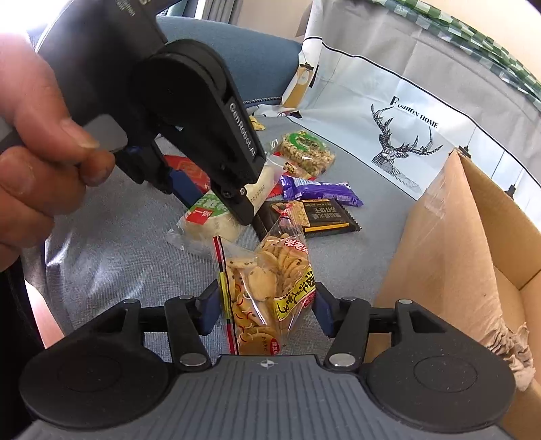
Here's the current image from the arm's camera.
Which is at a greater distance from the camera, the spot at pixel (138, 196) or the spot at pixel (329, 160)? Use a full sentence.

Between the spot at pixel (138, 196) and the spot at pixel (329, 160), the one lying at greater depth is the spot at pixel (329, 160).

How far away from the viewer does the spot at pixel (156, 301) sit? Use a full sentence.

In camera coordinates, the spot at pixel (156, 301) has a depth of 17 cm.

Need the farther of the spot at pixel (142, 102) and the spot at pixel (400, 259) from the camera. Use a full sentence.

Given the spot at pixel (142, 102) and the spot at pixel (400, 259), the farther one from the lens is the spot at pixel (400, 259).

Please tell me the depth of the spot at pixel (343, 237) as seen from the camera. Use a full sentence.

The camera's distance to the spot at pixel (343, 237) comes out to 29 cm.

What depth would a depth sensor at the camera report for the spot at pixel (265, 201)? Use a full sentence.

The distance from the camera to the spot at pixel (265, 201) is 26 cm.

